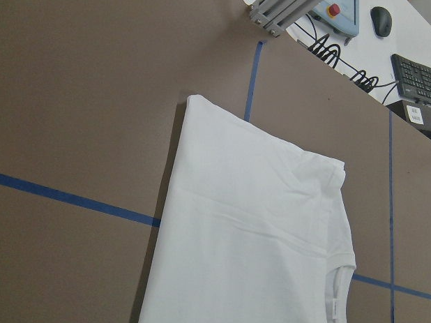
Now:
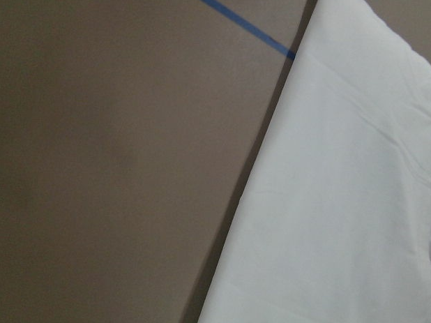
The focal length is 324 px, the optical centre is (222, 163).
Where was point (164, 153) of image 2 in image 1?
out of view
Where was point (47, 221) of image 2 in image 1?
out of view
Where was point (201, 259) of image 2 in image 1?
out of view
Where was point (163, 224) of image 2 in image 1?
out of view
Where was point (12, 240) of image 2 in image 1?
out of view
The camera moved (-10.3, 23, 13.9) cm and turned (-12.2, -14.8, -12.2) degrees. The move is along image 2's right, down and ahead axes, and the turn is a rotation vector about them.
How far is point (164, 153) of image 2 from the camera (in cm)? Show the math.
In image 1: out of view, so can't triangulate
Estimated depth: about 21.7 cm
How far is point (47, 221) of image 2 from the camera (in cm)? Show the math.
In image 1: out of view, so can't triangulate
Estimated depth: about 19.8 cm
